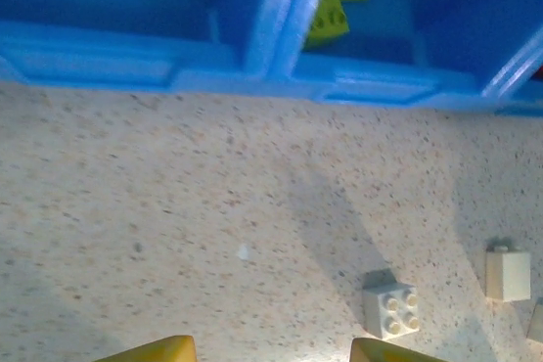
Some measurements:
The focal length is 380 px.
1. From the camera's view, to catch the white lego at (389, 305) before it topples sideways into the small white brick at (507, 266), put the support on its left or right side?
right
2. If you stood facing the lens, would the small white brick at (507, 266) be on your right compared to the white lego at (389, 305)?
no
